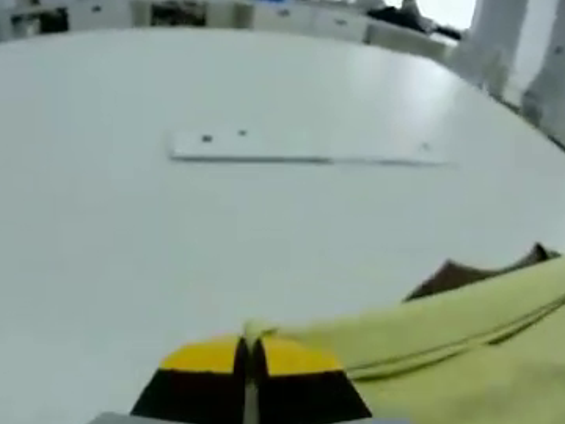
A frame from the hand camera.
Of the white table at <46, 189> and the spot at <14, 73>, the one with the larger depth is the spot at <14, 73>.
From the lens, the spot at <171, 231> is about 0.180m away.
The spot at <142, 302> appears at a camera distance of 0.142m.
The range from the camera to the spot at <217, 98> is 0.344m.
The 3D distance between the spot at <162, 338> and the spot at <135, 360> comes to 0.016m.
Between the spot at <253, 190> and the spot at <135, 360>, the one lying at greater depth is the spot at <253, 190>.
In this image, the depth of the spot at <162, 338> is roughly 0.130m.
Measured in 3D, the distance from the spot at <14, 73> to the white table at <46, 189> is 0.369m.
